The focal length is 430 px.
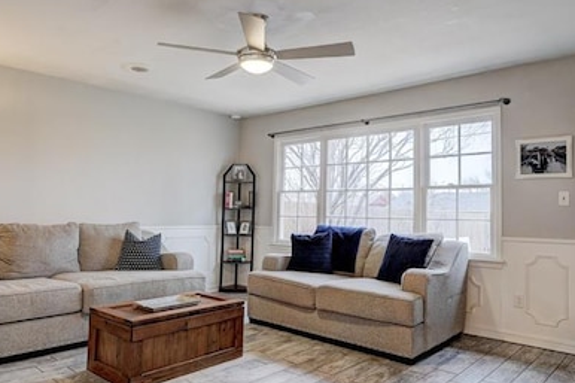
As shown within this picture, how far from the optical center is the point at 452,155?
422 centimetres

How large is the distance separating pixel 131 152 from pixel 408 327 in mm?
3607

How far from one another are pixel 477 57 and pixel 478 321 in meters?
2.30

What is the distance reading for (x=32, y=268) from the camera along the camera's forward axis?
360 centimetres

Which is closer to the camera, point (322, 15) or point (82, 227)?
point (322, 15)

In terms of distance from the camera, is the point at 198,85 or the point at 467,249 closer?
the point at 467,249

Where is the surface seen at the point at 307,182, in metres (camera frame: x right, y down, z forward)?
(0.25, -0.09, 5.45)

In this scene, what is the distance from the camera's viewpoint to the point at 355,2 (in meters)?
2.81

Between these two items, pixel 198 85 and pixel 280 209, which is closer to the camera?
pixel 198 85

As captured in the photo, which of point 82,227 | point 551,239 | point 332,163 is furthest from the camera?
point 332,163

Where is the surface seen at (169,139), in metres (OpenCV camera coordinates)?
(-1.47, -0.62, 5.37)

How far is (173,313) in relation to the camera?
8.95ft

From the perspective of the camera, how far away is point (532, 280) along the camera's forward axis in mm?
3613

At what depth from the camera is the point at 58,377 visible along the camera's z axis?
105 inches

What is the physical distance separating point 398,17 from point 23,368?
11.5 ft

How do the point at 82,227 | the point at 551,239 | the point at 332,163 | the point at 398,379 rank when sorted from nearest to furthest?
the point at 398,379 → the point at 551,239 → the point at 82,227 → the point at 332,163

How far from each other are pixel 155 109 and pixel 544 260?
14.4 ft

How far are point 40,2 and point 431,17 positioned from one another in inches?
101

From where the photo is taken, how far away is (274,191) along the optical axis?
5722 millimetres

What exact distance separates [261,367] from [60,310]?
1593 millimetres

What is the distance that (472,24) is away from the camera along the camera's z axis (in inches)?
122

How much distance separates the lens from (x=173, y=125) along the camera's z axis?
5.42 m

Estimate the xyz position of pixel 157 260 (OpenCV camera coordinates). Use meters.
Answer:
(-1.30, 0.69, 4.19)
